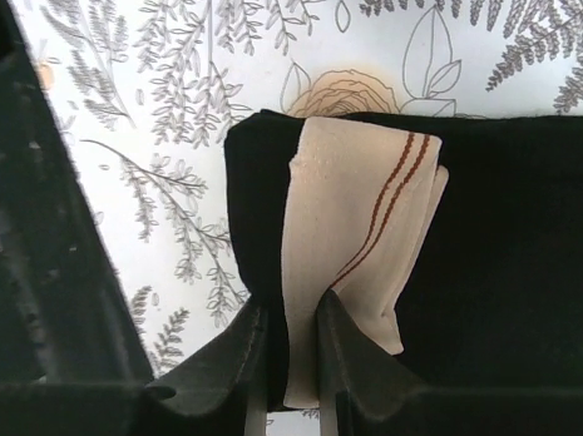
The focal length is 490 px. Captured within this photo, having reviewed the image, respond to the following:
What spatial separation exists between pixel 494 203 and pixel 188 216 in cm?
10.9

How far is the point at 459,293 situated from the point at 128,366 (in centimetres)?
14.4

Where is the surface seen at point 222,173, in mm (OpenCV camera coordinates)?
(-25, -16, 178)

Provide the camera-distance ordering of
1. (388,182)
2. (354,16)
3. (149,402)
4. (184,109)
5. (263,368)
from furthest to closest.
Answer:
(184,109) > (354,16) > (388,182) > (263,368) > (149,402)

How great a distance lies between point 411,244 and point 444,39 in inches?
2.35

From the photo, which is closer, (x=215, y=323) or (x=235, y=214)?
(x=235, y=214)

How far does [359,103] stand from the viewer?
0.154m

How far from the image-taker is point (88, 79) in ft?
0.664

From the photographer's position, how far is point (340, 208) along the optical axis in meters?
0.125

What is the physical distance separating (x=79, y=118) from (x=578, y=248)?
0.188m

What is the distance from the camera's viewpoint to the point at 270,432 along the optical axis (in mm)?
180

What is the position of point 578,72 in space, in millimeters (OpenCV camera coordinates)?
(75, -38, 127)

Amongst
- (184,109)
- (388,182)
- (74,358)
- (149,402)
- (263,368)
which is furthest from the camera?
(74,358)

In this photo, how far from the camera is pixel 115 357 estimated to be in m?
0.212

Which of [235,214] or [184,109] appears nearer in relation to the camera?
[235,214]

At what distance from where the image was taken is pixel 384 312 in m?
0.139

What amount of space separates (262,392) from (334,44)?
0.109 meters

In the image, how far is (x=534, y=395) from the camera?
0.108ft

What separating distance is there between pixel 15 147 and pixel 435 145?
0.194 metres

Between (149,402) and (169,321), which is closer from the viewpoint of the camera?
(149,402)

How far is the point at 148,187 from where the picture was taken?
0.637ft

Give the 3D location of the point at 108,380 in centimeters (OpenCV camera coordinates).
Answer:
(-8.1, 7.2, 21.5)

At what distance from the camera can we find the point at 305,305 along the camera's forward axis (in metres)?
0.128
